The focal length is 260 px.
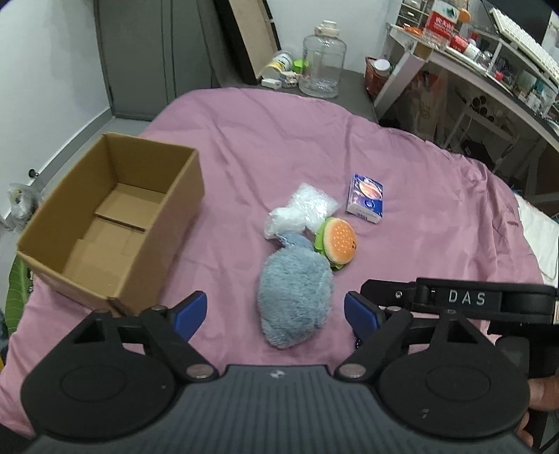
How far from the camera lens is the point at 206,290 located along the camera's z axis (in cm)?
27.3

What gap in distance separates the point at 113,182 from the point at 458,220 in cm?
56.1

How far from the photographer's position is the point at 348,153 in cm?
43.1

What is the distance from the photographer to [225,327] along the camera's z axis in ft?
0.823

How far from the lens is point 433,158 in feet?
1.471

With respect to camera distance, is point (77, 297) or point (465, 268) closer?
point (77, 297)

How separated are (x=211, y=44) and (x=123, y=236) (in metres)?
0.532

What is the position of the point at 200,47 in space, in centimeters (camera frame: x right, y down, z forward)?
(-32.5, -79.0, 86.8)

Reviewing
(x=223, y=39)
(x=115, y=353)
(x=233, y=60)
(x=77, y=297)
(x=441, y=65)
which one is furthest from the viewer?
(x=233, y=60)

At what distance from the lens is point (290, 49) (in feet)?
2.696

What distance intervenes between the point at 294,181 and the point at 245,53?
0.467 meters

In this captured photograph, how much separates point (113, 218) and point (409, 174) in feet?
1.575

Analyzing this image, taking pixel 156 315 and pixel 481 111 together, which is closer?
pixel 156 315

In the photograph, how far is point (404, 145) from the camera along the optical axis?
46.8 cm

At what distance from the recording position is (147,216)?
31.6cm

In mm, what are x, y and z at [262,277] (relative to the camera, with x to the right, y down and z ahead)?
(-13, 40, 235)

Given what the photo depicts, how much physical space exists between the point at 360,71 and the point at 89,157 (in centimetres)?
94.8

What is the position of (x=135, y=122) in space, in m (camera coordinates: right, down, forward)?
(-0.790, -0.617, 1.203)

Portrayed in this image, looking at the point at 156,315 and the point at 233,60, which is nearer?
the point at 156,315

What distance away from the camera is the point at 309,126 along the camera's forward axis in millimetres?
463

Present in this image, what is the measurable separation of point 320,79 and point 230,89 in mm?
255

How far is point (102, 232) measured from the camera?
29.2 centimetres

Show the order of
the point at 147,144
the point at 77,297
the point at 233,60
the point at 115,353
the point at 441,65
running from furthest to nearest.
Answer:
the point at 233,60 > the point at 441,65 > the point at 147,144 > the point at 77,297 > the point at 115,353
